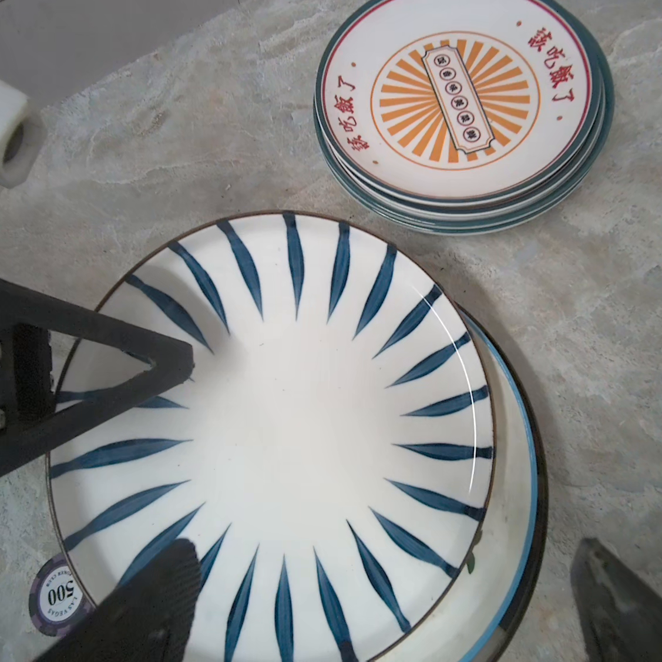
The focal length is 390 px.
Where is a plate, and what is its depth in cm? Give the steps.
Location: (455, 80)
Edges: (317, 87), (595, 87)
Apparent size = 595 − 317 = 278 px
Actual size ≈ 17.9 cm
Distance = focal length × actual size ÷ apparent size = 390 × 17.9 ÷ 278 = 25.1 cm
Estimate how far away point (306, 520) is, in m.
0.20
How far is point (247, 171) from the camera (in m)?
0.30
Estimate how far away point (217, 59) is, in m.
0.34
